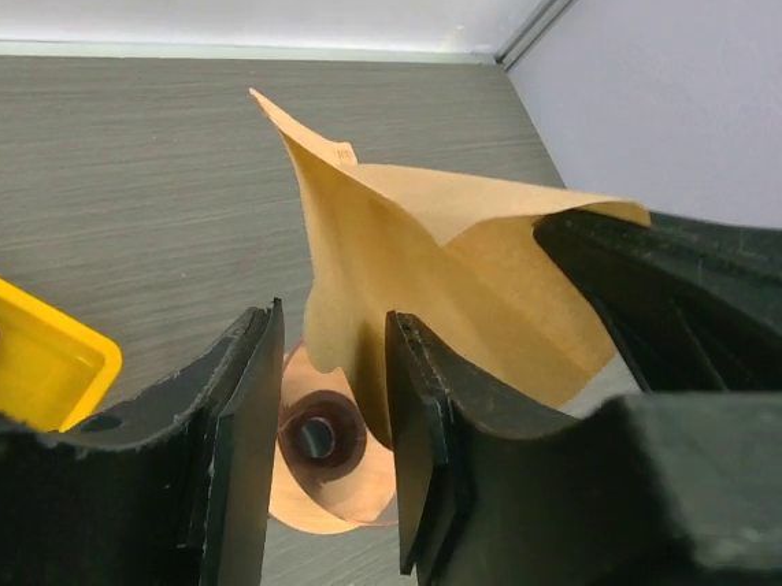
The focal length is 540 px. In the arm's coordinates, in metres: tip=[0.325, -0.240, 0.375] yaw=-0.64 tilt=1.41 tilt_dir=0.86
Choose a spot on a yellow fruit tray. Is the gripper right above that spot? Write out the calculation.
Yellow fruit tray: pixel (52, 370)
Going straight down, the gripper lands at: (321, 336)
Offset right in the image ≈ -0.102 m
Offset up in the image ≈ 0.078 m, ignoring height (the point only appears below the landing spot because of the viewpoint)
Image right, in the arm's axes = (cos(yaw), sin(yaw)) = (cos(-0.64), sin(-0.64)) = (0.802, -0.597)
Image up, in the arm's axes = (-sin(yaw), cos(yaw)) = (0.597, 0.802)
Move = offset right × image right + offset up × image up = -0.102 × (0.802, -0.597) + 0.078 × (0.597, 0.802) = (-0.035, 0.123) m
Target = tip + move = (0.325, -0.240) + (-0.035, 0.123) = (0.290, -0.117) m
Distance to move = √((-0.035)² + 0.123²) = 0.128 m
Lined up (within 0.02 m)? 0.128 ≥ 0.02, so no
